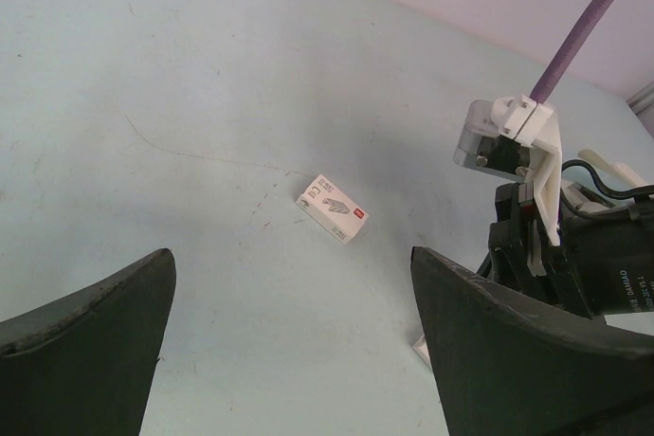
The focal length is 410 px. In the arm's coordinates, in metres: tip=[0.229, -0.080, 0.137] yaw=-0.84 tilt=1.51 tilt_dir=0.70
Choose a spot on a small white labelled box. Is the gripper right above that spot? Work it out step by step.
Small white labelled box: pixel (323, 201)
Going straight down, the gripper lands at: (213, 356)
Offset right in the picture ≈ 0.072 m
Offset up in the picture ≈ 0.125 m
Picture right, in the arm's axes = (cos(yaw), sin(yaw)) = (cos(-0.84), sin(-0.84)) = (0.667, -0.745)
Picture up, in the arm's axes = (-sin(yaw), cos(yaw)) = (0.745, 0.667)
Move = offset right · picture right + offset up · picture up = 0.072 · (0.667, -0.745) + 0.125 · (0.745, 0.667) = (0.141, 0.030) m
Goal = tip + move = (0.229, -0.080) + (0.141, 0.030) = (0.370, -0.050) m
Length of the move = √(0.141² + 0.030²) = 0.144 m
Lined up (within 0.02 m)? 0.144 ≥ 0.02, so no
